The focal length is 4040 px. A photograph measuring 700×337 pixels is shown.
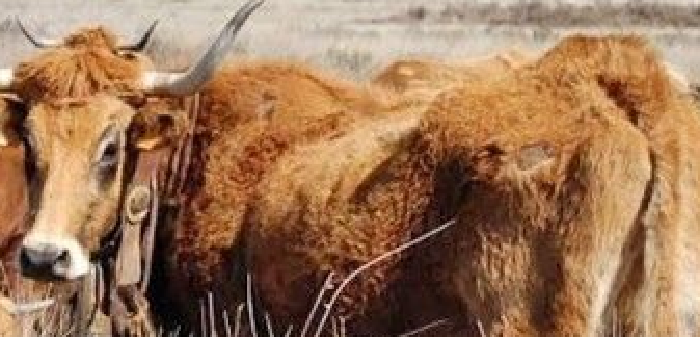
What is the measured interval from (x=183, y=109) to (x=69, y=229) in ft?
2.96

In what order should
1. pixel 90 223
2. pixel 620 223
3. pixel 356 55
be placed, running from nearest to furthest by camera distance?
pixel 620 223, pixel 90 223, pixel 356 55

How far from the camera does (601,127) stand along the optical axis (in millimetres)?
11782

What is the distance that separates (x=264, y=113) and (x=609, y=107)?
267cm

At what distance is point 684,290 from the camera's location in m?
11.9

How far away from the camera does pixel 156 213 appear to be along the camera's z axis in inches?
563

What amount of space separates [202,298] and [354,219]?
4.38 ft

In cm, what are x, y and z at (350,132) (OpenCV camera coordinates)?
(0, -12, 1379)

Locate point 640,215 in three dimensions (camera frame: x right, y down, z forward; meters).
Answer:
(0.84, 0.14, 11.70)

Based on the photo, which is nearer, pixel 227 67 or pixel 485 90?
pixel 485 90

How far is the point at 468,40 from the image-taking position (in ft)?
256

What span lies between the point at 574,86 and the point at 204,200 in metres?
2.28

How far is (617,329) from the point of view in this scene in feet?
39.1

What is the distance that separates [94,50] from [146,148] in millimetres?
389

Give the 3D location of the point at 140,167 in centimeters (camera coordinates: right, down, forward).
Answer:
(-73, 0, 1401)

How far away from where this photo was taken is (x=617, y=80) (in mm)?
12152

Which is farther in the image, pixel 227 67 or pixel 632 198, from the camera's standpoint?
pixel 227 67

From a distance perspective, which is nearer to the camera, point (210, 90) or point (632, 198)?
point (632, 198)

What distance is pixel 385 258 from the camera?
1265 centimetres

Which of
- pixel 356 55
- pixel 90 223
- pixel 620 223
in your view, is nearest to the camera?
pixel 620 223

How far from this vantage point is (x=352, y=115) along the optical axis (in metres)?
14.3

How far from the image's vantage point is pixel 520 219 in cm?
1181

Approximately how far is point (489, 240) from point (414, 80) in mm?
9791
